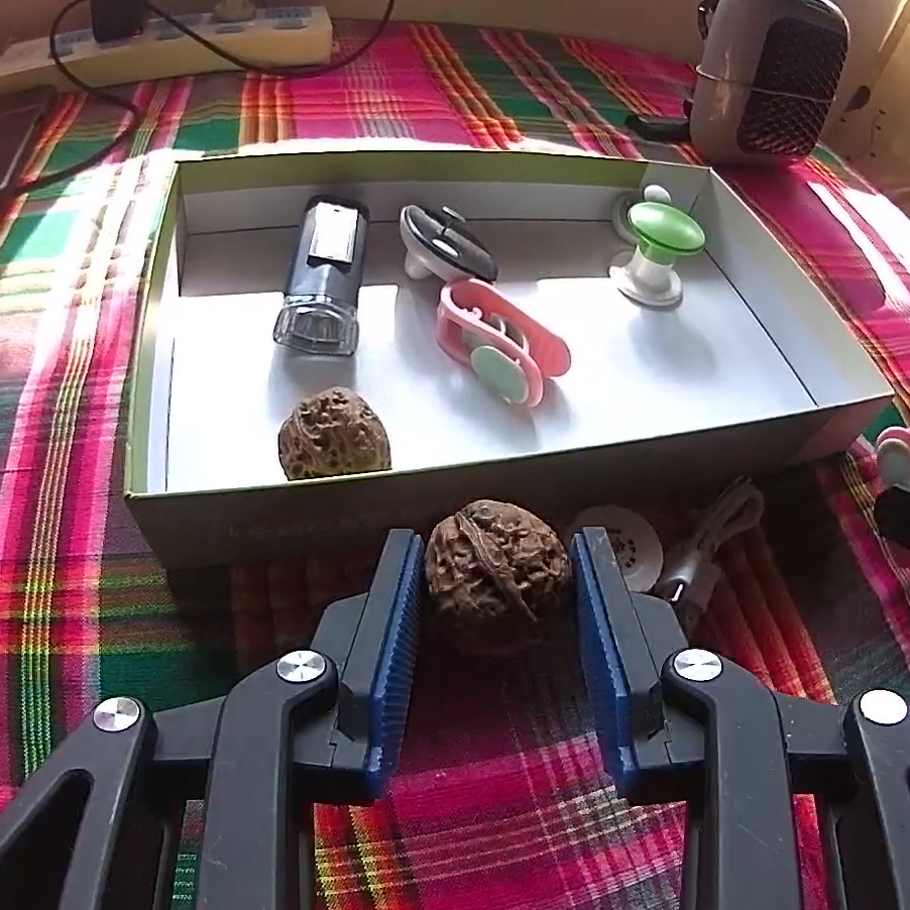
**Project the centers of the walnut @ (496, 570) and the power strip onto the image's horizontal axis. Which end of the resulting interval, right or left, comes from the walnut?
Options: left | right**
right

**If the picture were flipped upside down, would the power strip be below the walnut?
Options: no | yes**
yes

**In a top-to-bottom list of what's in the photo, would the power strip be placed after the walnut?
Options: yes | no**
no

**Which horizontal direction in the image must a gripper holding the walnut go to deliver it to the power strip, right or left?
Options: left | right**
left

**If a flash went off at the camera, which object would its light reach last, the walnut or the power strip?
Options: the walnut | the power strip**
the power strip

